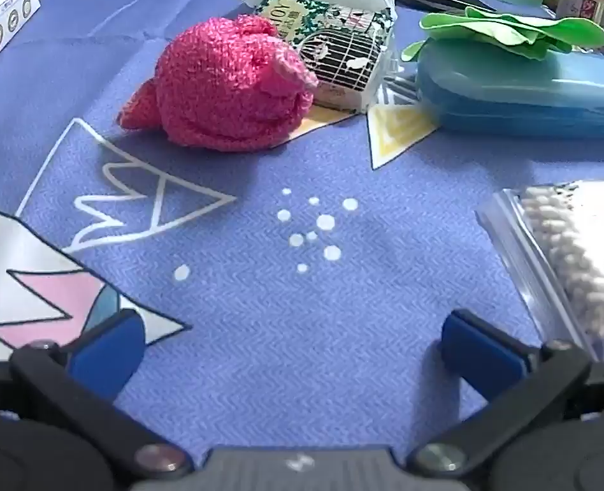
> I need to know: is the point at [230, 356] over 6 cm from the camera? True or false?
True
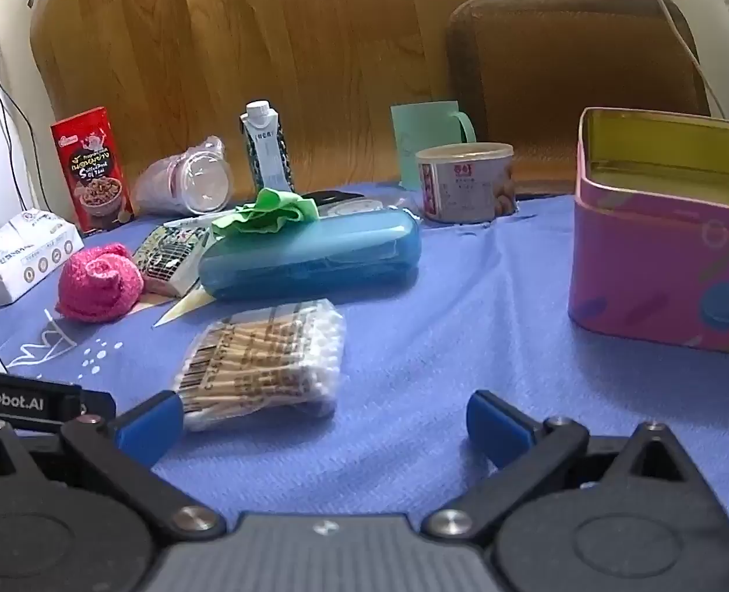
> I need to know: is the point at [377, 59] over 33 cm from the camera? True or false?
True
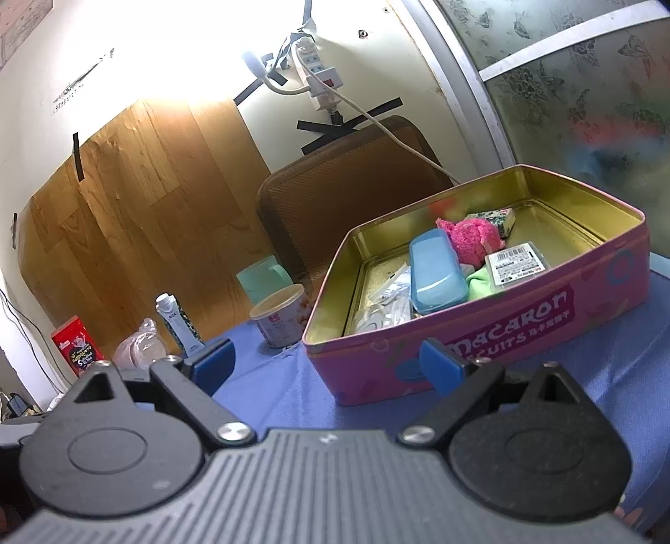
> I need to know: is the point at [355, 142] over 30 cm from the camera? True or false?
True
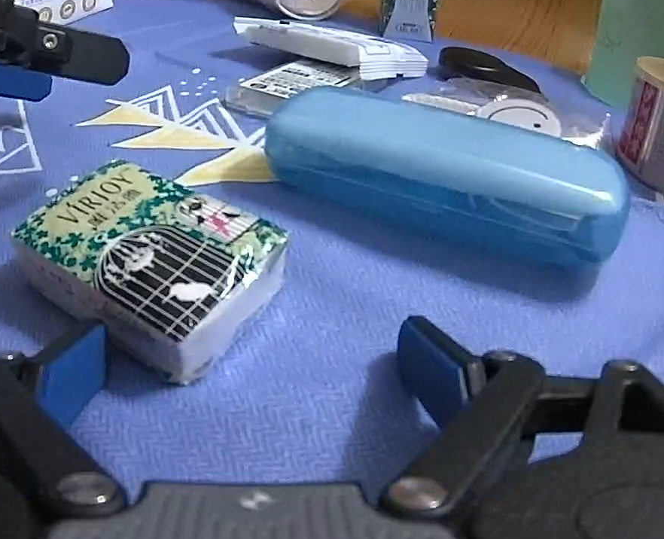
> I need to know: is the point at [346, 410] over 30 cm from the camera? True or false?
False
